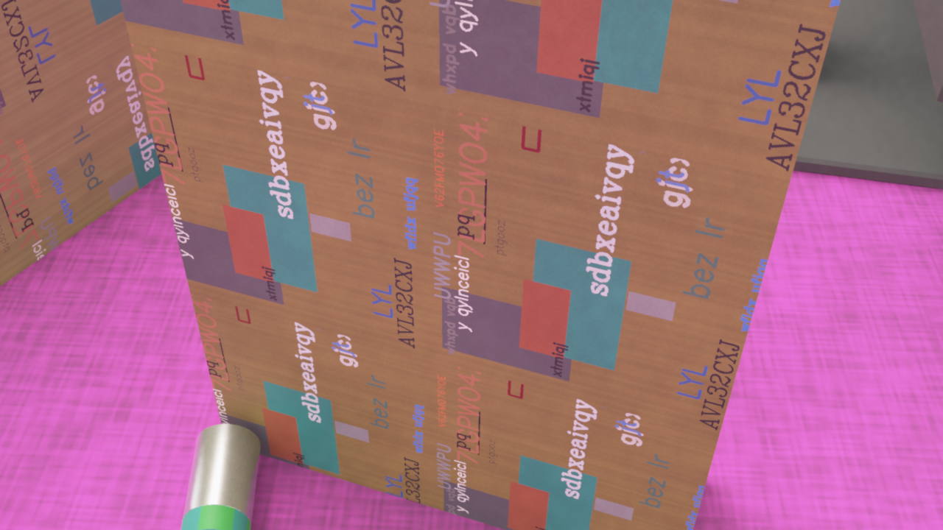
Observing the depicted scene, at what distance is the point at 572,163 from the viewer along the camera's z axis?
28.5cm

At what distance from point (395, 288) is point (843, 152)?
0.348 m

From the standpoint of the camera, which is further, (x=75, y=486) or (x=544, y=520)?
(x=75, y=486)

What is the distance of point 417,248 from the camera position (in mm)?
326

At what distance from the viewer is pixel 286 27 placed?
0.943ft

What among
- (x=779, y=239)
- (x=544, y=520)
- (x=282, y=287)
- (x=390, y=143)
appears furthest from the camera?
(x=779, y=239)

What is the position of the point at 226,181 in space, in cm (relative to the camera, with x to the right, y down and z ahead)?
(-8.0, -2.7, 33.6)

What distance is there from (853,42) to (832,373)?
293 mm

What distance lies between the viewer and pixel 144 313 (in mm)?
500

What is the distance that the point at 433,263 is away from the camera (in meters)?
0.328

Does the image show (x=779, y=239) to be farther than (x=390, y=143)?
Yes

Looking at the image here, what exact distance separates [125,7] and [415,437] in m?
0.185

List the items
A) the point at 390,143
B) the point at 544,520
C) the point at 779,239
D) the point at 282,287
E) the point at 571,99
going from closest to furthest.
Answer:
1. the point at 571,99
2. the point at 390,143
3. the point at 282,287
4. the point at 544,520
5. the point at 779,239

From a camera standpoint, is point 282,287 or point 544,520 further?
point 544,520

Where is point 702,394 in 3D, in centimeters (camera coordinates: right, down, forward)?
(7.3, 4.1, 32.6)

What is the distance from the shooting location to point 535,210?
30.0cm

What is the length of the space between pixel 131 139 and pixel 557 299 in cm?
31.9

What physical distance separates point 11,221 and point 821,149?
434 millimetres

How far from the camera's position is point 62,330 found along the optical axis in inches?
19.35

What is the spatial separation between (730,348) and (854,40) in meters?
0.445

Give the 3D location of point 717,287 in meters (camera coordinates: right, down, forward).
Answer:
(0.070, 0.006, 0.296)

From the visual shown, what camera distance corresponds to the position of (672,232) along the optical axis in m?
0.288

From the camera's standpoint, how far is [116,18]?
510 mm
